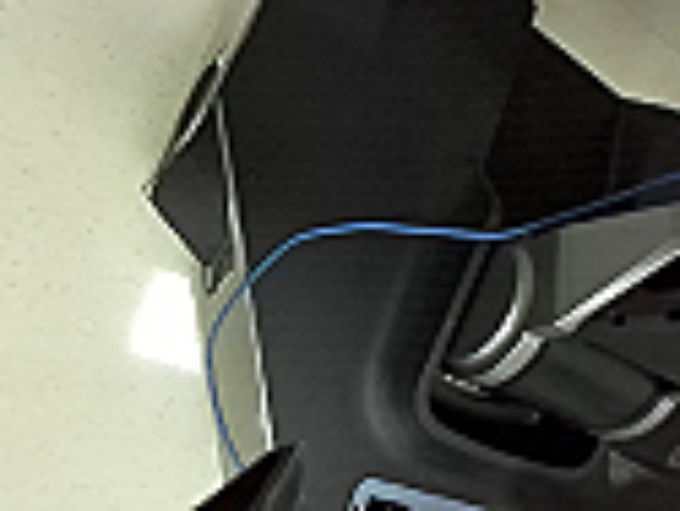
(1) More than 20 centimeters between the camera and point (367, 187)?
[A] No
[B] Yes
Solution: [B] Yes
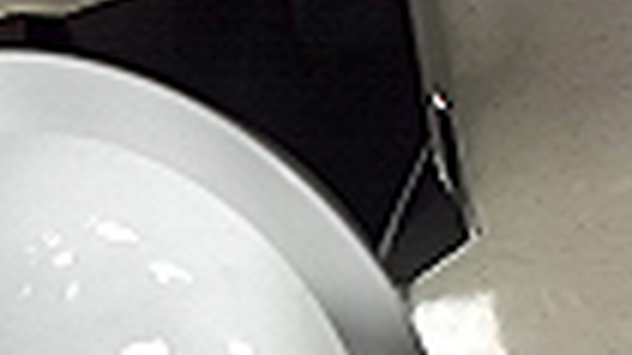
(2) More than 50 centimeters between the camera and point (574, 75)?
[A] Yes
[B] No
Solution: [A] Yes
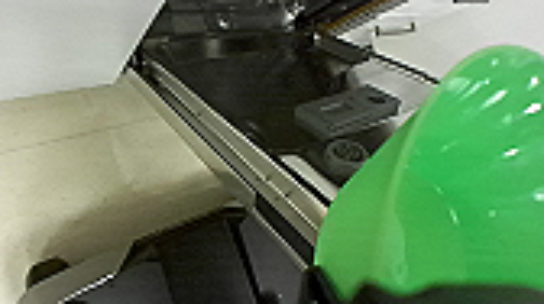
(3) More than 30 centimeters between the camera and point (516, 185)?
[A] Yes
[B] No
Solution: [B] No
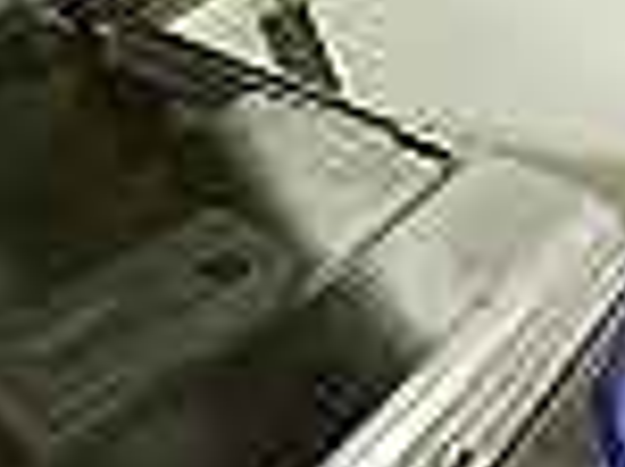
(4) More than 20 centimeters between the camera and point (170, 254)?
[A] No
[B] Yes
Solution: [B] Yes
